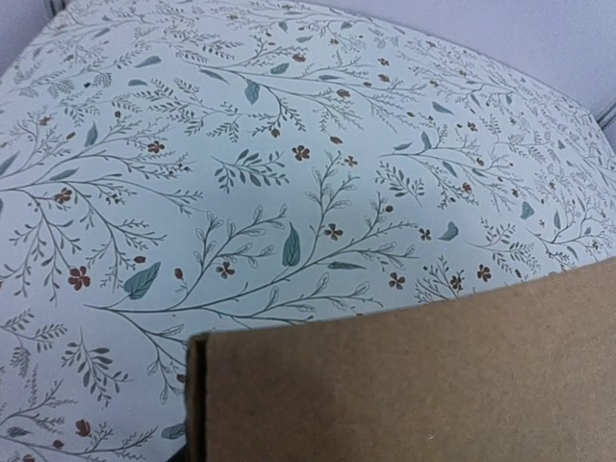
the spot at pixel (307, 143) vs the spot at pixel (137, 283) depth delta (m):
0.087
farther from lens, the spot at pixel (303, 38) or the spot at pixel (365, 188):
spot at pixel (303, 38)
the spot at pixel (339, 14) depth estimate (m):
0.435
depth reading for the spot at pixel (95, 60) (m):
0.299
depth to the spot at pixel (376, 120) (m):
0.327
